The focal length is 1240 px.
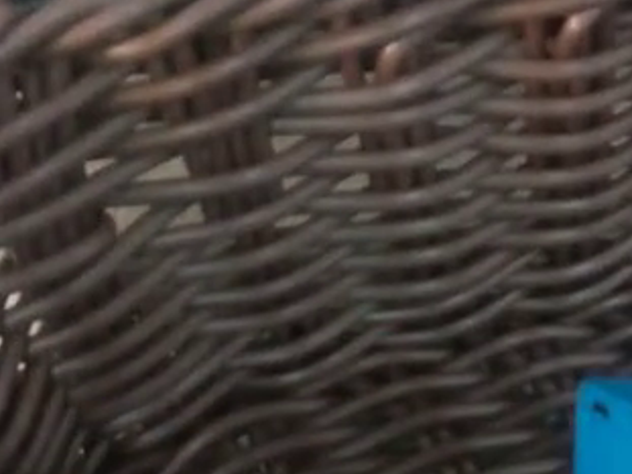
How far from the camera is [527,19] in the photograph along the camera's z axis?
5.91 inches

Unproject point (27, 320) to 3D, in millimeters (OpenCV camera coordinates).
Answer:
(-34, 10, 149)

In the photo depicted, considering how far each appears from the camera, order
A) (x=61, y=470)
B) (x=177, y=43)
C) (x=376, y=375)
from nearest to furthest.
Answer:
(x=177, y=43) → (x=61, y=470) → (x=376, y=375)

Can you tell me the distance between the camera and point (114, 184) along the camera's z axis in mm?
146

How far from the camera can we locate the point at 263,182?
0.502 feet

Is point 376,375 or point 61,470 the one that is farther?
point 376,375

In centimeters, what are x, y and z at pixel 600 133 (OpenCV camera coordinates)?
(3.8, -1.4, 16.5)

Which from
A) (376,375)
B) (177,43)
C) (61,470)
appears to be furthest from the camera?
(376,375)

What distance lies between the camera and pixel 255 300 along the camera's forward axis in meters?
0.17

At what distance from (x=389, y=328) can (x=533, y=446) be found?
2.7 centimetres

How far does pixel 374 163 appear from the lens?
15.7 centimetres

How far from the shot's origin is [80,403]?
0.528 feet

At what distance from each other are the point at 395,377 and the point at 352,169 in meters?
0.04

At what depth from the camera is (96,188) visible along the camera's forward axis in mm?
145

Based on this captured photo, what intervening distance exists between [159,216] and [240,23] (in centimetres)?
2.7

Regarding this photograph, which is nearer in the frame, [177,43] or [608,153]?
[177,43]

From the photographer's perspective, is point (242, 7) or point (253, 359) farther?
point (253, 359)

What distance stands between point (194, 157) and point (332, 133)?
1.7 centimetres

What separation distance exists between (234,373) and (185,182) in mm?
34

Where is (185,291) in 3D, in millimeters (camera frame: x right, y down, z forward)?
(-17, 7, 161)

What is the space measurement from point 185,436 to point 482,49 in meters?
0.07

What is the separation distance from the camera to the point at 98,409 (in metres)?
0.16

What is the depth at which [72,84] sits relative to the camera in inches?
5.41
